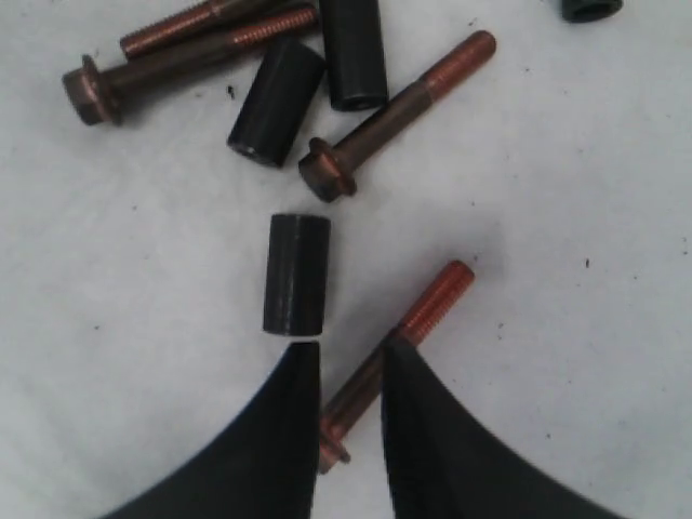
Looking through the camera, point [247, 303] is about one hundred sixty-two millimetres away.
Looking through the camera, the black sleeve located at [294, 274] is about one hundred fifty millimetres away.
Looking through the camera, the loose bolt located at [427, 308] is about one hundred sixty-three millimetres away.
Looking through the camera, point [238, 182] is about one hundred sixty-two millimetres away.
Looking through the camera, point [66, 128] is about one hundred fifty-five millimetres away.
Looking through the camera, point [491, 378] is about one hundred seventy-three millimetres away.
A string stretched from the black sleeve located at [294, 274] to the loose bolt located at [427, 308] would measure forty-three millimetres.
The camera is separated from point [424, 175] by one hundred seventy-one millimetres.
